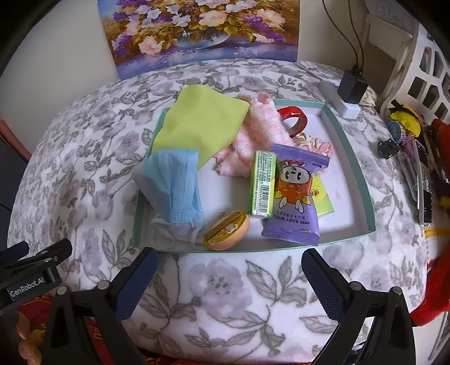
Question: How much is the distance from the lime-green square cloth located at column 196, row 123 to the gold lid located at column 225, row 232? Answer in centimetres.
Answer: About 12.1 cm

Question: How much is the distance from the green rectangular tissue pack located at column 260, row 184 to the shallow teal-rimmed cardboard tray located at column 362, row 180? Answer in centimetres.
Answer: About 15.7 cm

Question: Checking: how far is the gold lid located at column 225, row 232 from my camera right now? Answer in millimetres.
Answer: About 159 mm

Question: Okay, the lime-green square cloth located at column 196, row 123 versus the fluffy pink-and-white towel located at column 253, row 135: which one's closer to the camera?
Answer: The lime-green square cloth

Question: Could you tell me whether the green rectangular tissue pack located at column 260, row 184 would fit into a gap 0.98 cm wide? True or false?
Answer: False

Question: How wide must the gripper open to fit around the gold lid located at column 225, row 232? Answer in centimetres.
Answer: About 5.0 cm

